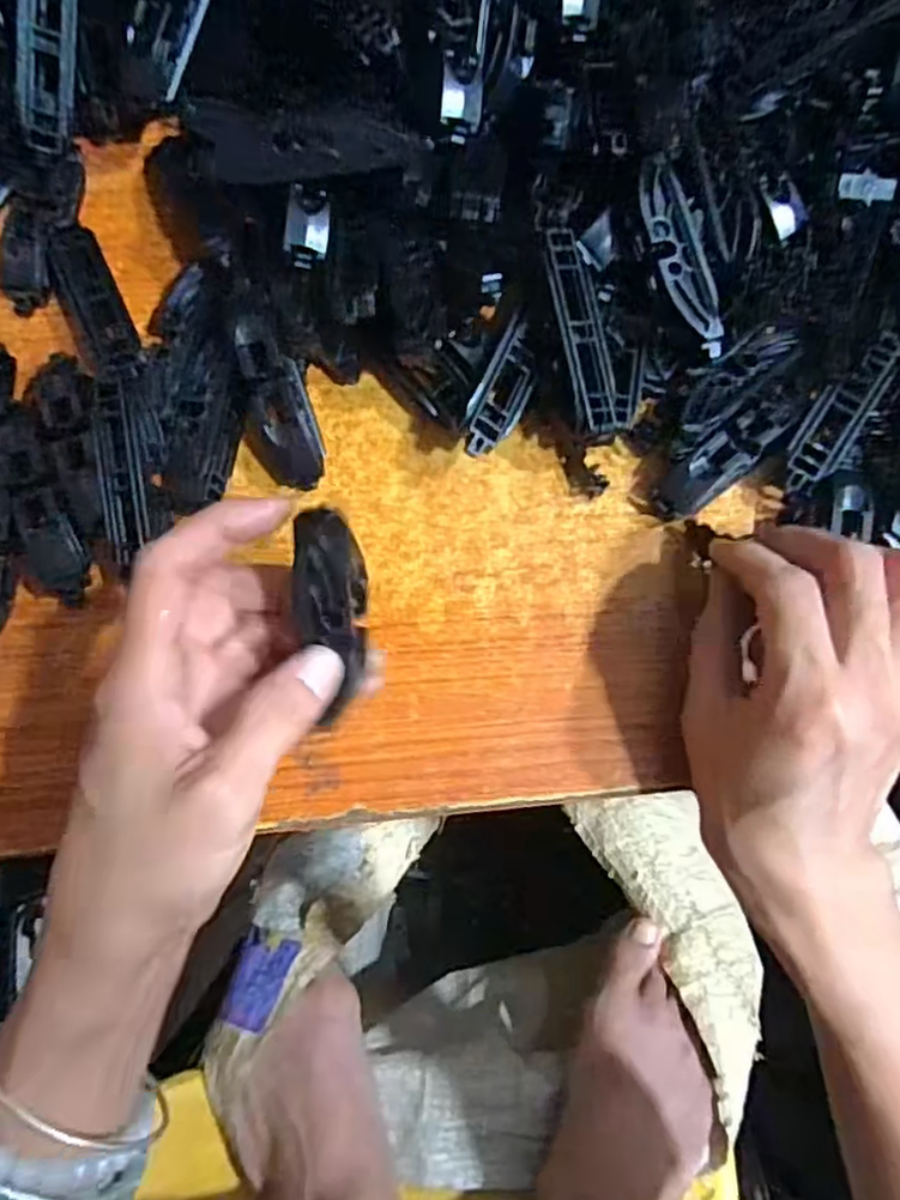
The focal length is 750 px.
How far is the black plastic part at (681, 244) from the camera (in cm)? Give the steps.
Edges: (655, 158), (715, 354)
True size ≈ 7.8 cm
Size in the image = √((715 − 655)² + (354 − 158)²) = 205 px
Distance from the camera = focal length × true size / size in the image = 750 × 7.8 / 205 = 28.5 cm
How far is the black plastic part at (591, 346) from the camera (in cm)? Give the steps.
Edges: (564, 227), (609, 439)
True size ≈ 8.1 cm
Size in the image = √((609 − 564)² + (439 − 227)²) = 217 px
Distance from the camera = focal length × true size / size in the image = 750 × 8.1 / 217 = 28.0 cm
